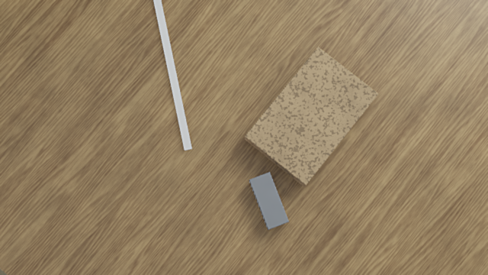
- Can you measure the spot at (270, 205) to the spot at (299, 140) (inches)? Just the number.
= 4
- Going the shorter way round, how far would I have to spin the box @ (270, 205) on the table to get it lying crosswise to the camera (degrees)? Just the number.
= 69
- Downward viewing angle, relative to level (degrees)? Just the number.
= 82
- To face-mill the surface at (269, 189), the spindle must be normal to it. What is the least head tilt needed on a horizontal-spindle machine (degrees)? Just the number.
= 90
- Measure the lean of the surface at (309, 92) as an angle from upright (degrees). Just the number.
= 90
